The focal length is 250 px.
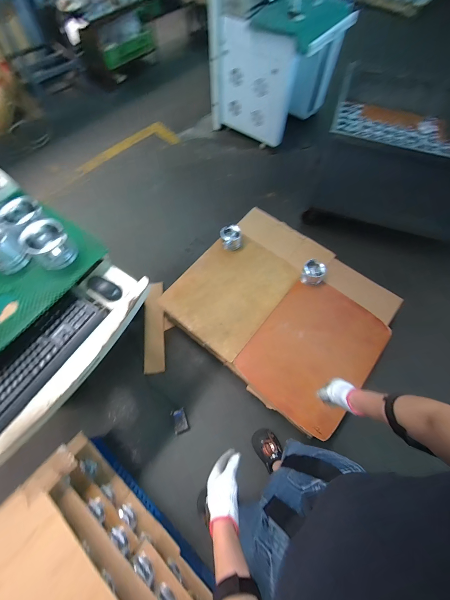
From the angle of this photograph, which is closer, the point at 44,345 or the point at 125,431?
the point at 44,345

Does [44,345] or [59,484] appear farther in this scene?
[59,484]

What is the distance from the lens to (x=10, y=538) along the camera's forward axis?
2.404 feet

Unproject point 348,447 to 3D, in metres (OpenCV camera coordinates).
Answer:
(0.496, 0.592, 1.016)

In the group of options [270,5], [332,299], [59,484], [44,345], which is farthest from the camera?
[270,5]

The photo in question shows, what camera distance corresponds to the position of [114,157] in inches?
87.54

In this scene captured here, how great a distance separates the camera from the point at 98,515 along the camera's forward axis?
2.938ft

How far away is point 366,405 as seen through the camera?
0.540m

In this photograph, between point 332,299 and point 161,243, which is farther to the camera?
point 161,243

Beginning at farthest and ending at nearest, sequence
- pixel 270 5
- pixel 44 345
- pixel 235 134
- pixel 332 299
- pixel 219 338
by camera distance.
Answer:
pixel 235 134, pixel 270 5, pixel 332 299, pixel 219 338, pixel 44 345

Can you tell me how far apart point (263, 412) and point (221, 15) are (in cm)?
252.1

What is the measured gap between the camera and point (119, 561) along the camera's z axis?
789mm

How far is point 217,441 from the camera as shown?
1263mm

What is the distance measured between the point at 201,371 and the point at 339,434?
712 millimetres

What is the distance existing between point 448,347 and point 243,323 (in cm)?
83.6

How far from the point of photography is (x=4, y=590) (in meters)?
0.685

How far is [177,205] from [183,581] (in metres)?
2.070

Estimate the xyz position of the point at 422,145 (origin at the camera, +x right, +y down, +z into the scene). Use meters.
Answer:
(1.132, -0.884, 1.450)

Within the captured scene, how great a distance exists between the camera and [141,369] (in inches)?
55.19

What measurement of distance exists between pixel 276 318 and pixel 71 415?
3.723 feet

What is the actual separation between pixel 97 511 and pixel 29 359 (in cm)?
61.4

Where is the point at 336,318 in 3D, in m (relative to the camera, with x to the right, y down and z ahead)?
(0.591, 0.099, 1.348)

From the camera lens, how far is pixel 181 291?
1426mm
